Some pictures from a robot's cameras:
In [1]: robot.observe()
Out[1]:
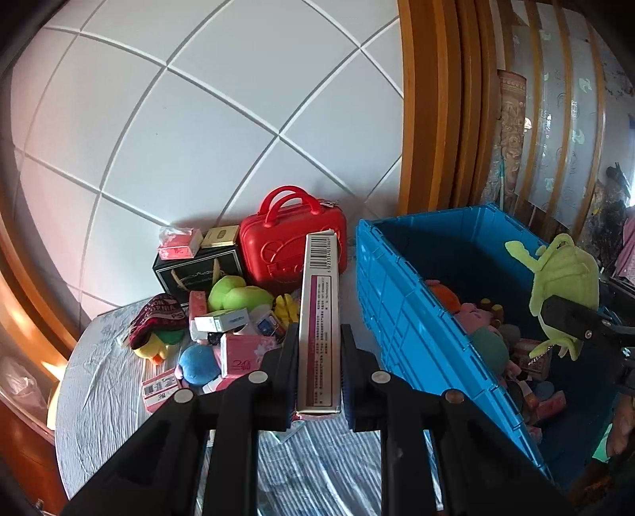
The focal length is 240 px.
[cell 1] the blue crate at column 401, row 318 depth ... 35.4 centimeters.
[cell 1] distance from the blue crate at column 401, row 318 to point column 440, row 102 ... 78.0 centimeters.
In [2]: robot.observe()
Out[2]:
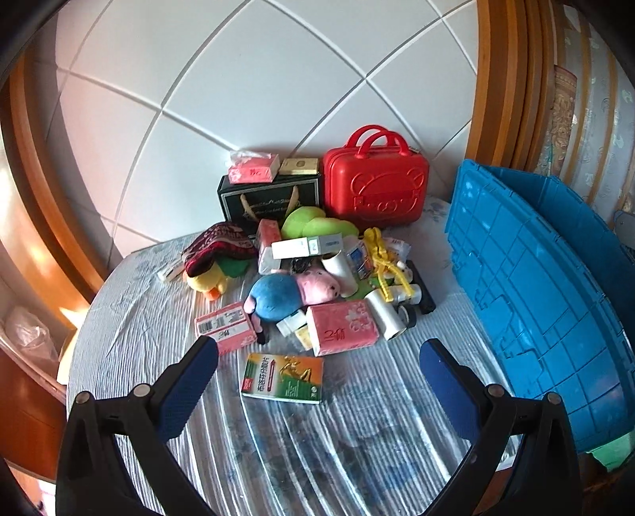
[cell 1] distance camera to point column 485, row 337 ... 38.3 centimeters.
